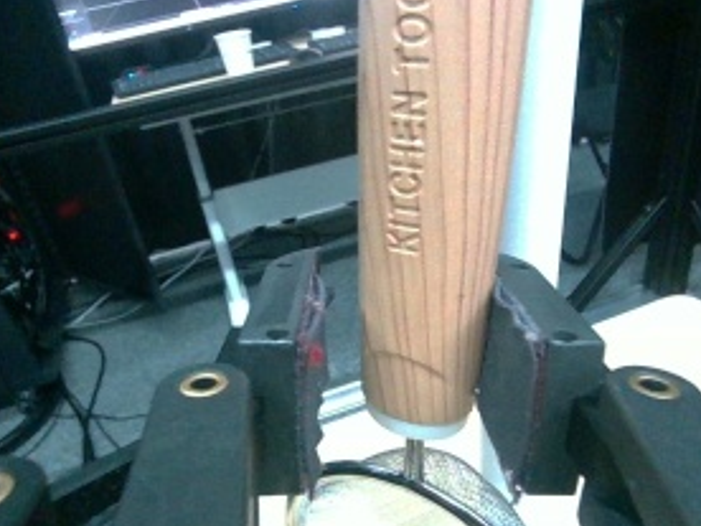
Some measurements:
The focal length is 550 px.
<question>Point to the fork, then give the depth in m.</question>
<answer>No fork in this image.</answer>
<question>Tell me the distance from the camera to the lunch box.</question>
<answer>Not in view.</answer>
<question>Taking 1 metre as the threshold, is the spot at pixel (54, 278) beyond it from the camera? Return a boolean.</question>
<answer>True</answer>
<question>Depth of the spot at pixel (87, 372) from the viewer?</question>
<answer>1.50 metres.</answer>
